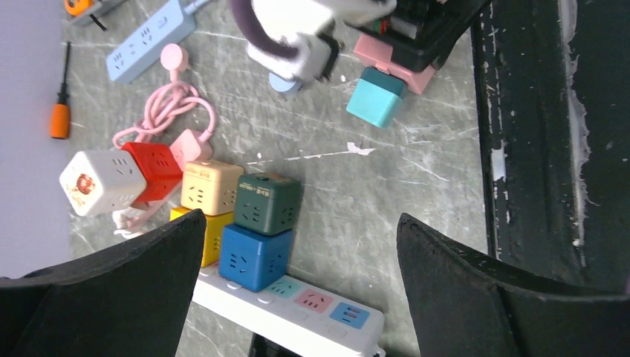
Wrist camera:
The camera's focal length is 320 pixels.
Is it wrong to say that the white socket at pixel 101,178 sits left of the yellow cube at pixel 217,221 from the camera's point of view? no
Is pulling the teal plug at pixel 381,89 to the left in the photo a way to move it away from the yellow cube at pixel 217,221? no
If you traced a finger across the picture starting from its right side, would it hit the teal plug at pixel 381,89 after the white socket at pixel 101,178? no
